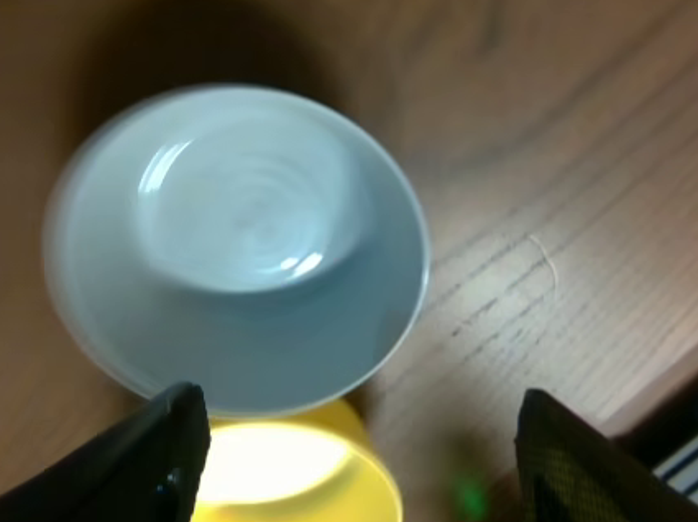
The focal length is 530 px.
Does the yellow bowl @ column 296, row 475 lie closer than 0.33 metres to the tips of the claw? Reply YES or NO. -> YES
